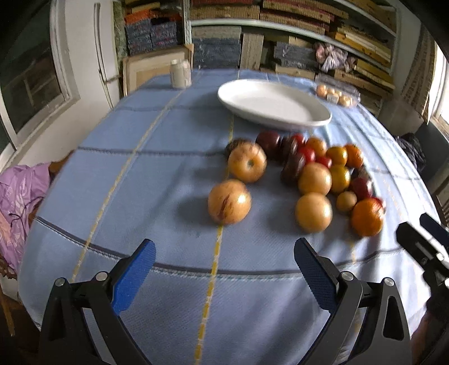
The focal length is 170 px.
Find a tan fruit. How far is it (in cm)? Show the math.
Pixel: (229, 198)
Edge pixels: (208, 212), (249, 192)
Size in the image = √((249 - 208)² + (212 - 192)²) = 46 px
Physical size ≈ 4.4 cm
Distance = focal length · physical size / size in the image = 170 · 4.4 / 46 = 16.3 cm
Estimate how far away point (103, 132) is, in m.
0.287
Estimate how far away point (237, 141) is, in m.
0.232
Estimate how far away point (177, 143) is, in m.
0.266
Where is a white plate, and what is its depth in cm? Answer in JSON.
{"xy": [272, 104], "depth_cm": 35.8}
